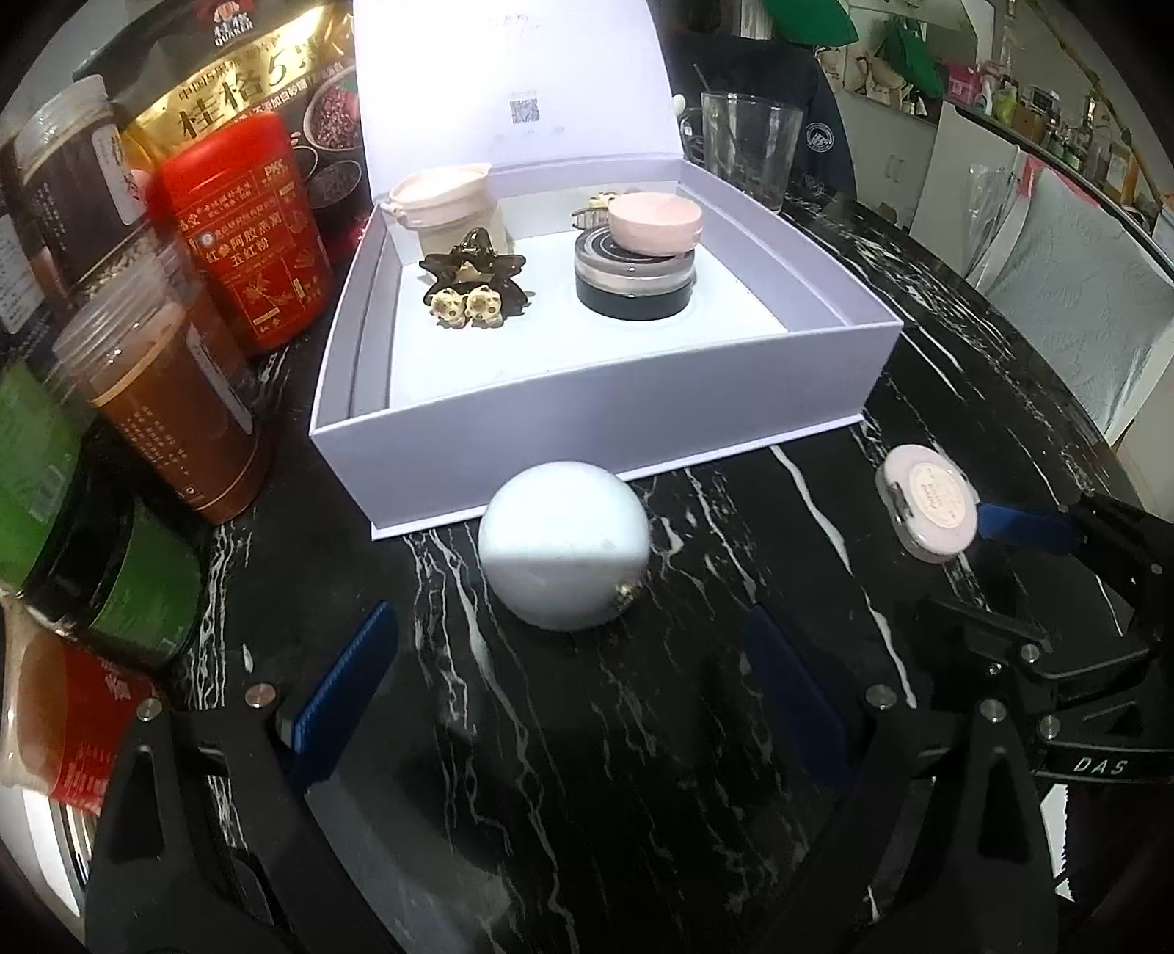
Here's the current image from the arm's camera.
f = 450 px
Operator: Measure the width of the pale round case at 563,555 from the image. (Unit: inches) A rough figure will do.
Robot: 2
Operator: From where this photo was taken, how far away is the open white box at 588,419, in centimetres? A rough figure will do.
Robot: 14
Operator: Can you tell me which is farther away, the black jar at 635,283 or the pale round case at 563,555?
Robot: black jar
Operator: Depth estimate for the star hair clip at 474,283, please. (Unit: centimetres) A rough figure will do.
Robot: 22
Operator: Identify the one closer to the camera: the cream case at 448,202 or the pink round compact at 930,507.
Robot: pink round compact
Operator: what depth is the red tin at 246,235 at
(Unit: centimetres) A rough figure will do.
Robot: 18
